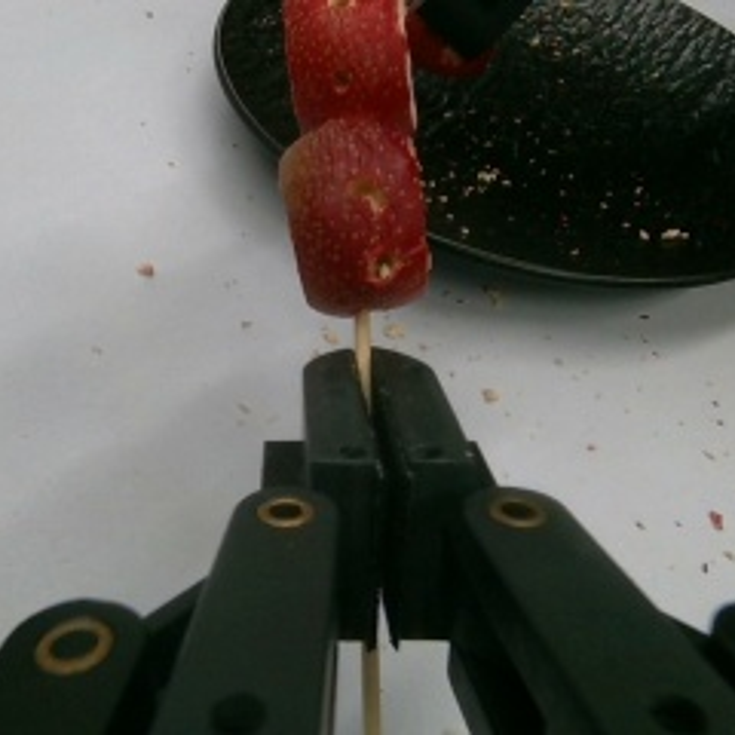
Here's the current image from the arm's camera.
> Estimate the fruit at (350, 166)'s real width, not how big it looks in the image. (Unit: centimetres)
~2 centimetres
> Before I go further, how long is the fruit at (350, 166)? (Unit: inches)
~1 inch
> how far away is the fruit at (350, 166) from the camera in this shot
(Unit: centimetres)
~9 centimetres
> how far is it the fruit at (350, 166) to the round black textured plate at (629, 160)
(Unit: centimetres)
~18 centimetres
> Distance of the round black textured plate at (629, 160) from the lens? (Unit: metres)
~0.22 metres
